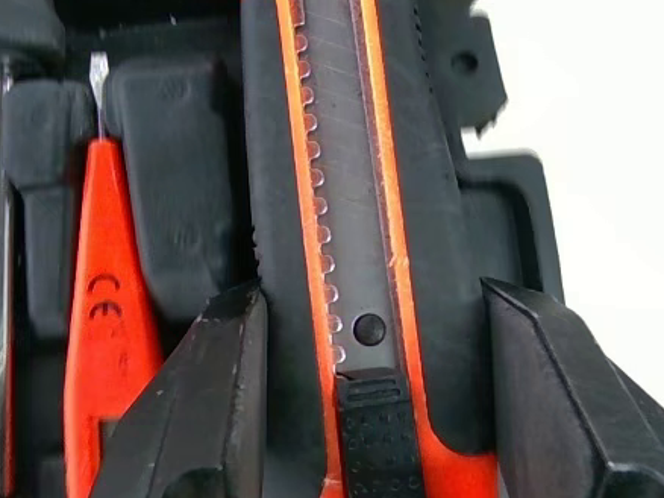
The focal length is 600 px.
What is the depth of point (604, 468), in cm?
6.0
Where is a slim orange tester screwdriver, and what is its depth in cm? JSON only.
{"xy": [111, 343], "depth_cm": 10.0}
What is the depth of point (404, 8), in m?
0.103
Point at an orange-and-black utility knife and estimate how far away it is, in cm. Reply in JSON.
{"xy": [363, 207], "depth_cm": 10.1}
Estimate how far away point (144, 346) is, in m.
0.100
